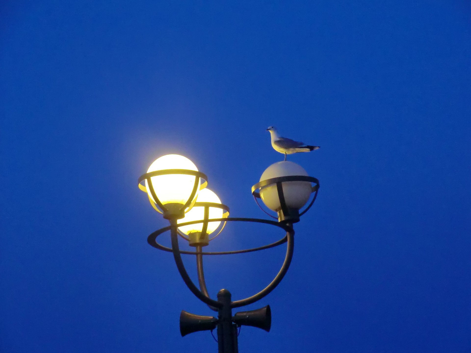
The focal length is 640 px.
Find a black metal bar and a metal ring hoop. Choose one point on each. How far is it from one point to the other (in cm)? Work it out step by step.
Black metal bar: pixel (183, 270), depth ≈ 420.3 cm
Metal ring hoop: pixel (265, 221), depth ≈ 433.7 cm
Offset in the image plane ≈ 62.4 cm
Depth offset = 433.7 − 420.3 = 13.4 cm
Total distance = √(offset in the image plane² + depth offset²) = √(62.4² + 13.4²) = 63.8 cm
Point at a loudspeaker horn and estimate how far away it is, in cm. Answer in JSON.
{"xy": [255, 318], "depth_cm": 468.4}
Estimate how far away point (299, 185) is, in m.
4.668
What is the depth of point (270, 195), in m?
4.720
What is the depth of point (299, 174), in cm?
471.1
